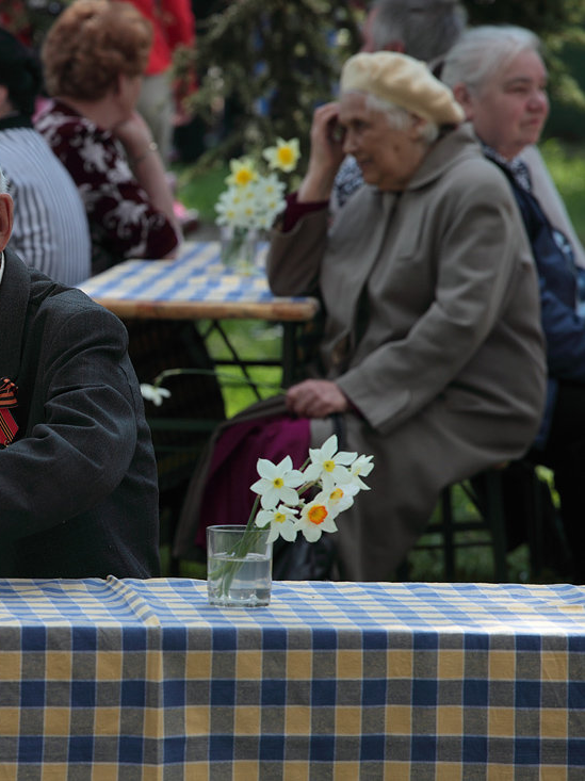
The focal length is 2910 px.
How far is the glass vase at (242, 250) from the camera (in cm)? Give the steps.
Endpoints: (240, 228), (240, 274)
True size: about 17.0 cm
Apparent size = 274 - 228 = 46 px
Depth = focal length * true size / apparent size = 2910 * 17.0 / 46 = 1075.4 cm
